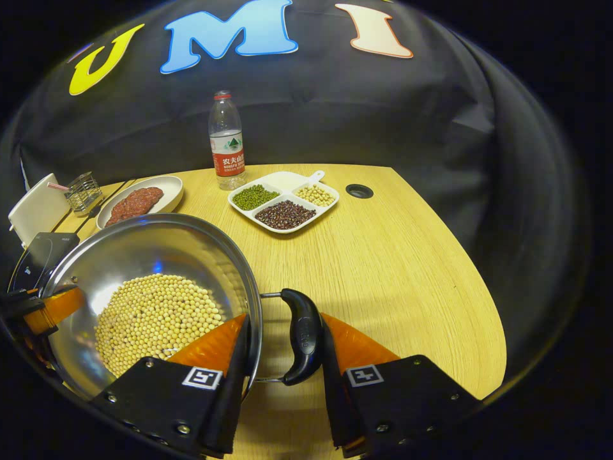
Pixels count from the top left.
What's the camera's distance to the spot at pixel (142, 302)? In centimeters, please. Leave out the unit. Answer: 15.9
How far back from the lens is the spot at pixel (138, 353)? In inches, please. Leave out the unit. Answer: 4.4
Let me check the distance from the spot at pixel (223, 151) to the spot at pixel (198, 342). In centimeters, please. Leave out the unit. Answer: 34.9
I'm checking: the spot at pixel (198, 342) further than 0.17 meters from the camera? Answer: no
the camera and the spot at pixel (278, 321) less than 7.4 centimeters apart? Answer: no
